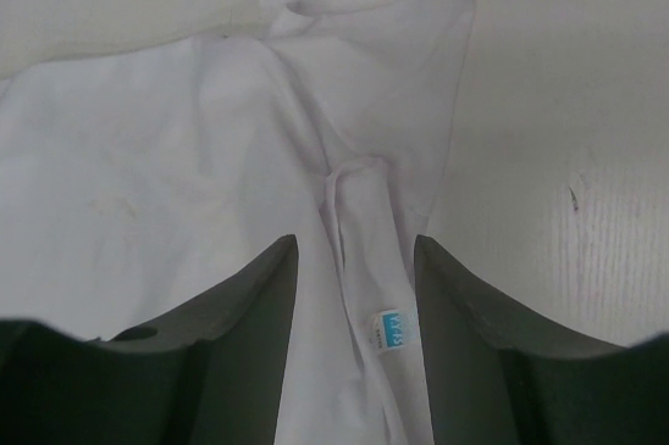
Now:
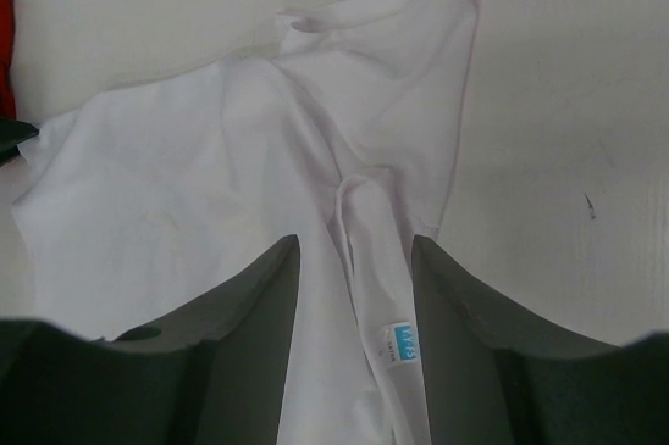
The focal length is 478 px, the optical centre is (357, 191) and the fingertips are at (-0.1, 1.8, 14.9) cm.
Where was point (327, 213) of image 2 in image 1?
[318, 203]
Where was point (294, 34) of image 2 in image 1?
[289, 16]
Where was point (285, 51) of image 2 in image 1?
[276, 33]
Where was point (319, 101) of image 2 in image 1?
[308, 87]
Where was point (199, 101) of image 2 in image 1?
[164, 80]
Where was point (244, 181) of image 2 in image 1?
[219, 166]
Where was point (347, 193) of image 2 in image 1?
[338, 182]
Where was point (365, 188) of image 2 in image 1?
[358, 177]
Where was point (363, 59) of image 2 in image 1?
[357, 47]
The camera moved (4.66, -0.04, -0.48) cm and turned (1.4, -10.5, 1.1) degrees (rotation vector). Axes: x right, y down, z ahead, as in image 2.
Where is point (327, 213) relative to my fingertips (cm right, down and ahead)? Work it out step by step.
Same point in image 1: (318, 203)
Lens distortion: small
With the camera's turn undone = (318, 203) rotated by (-1.4, 10.5, -1.1) degrees = (406, 215)
Shift in x = 406 − 327 = 79 px
Pixels from centre = 406 − 357 = 49 px
Depth = (focal length × move right − pixels from centre × move ahead) / shift = (478 × 4.66 − 49 × (-0.48)) / 79 = (2227.48 − (-23.52)) / 79 = 2251 / 79 = 28.5 cm
Right of the camera = (x − centre x) × depth / focal length = (327 − 357) × 28.5 / 478 = -1.8 cm
Down from the camera = (y − centre y) × depth / focal length = (213 − 191) × 28.5 / 478 = 1.3 cm
Offset = (right, down, depth) − fingertips = (-1.8, 1.3, 28.5) − (-0.1, 1.8, 14.9) = (-1.7, -0.5, 13.6) cm
If I closed now, would that point be between the fingertips? no
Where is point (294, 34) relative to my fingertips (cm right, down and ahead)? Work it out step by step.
Same point in image 1: (289, 16)
Lens distortion: small
With the camera's turn undone = (289, 16) rotated by (-1.4, 10.5, -1.1) degrees = (374, 31)
Shift in x = 374 − 294 = 80 px
Pixels from centre = 374 − 357 = 17 px
Depth = (focal length × move right − pixels from centre × move ahead) / shift = (478 × 4.66 − 17 × (-0.48)) / 80 = (2227.48 − (-8.16)) / 80 = 2235.64 / 80 = 27.9 cm
Right of the camera = (x − centre x) × depth / focal length = (294 − 357) × 27.9 / 478 = -3.7 cm
Down from the camera = (y − centre y) × depth / focal length = (34 − 191) × 27.9 / 478 = -9.2 cm
Offset = (right, down, depth) − fingertips = (-3.7, -9.2, 27.9) − (-0.1, 1.8, 14.9) = (-3.6, -11.0, 13.0) cm
If I closed now, would that point be between the fingertips? no
